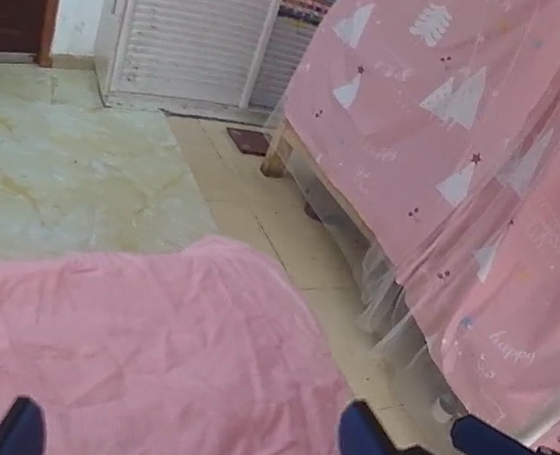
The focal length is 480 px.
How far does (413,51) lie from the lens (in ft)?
5.168

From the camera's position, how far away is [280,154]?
2.197 meters

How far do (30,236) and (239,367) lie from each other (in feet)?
4.392

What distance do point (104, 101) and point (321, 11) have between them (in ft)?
4.215

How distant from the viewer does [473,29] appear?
55.20 inches

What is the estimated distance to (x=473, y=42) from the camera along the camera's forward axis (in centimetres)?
140.1

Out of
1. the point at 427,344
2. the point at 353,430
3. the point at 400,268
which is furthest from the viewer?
the point at 400,268

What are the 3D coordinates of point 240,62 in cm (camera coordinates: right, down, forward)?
(-18.5, -89.2, 249.3)

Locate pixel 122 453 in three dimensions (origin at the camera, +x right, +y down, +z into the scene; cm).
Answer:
(-7.6, 11.3, 21.1)

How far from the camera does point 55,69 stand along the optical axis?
8.377 ft

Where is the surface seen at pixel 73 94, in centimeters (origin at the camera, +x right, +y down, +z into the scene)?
(-105.9, -73.5, 232.6)

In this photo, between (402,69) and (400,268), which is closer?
(400,268)

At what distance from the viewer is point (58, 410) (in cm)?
21.7

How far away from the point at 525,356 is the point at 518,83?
76.3cm

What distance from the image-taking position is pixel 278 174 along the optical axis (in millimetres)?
2243

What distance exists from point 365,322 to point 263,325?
128.0 centimetres

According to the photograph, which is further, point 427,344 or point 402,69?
point 402,69

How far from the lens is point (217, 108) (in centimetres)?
259.6

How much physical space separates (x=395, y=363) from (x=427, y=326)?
0.605 feet

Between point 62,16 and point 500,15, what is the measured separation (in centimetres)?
233.5

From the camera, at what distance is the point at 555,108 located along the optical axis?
118.5 centimetres

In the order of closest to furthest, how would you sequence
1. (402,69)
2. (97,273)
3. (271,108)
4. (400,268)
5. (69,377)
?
(69,377) < (97,273) < (400,268) < (402,69) < (271,108)

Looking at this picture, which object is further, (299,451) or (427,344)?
(427,344)
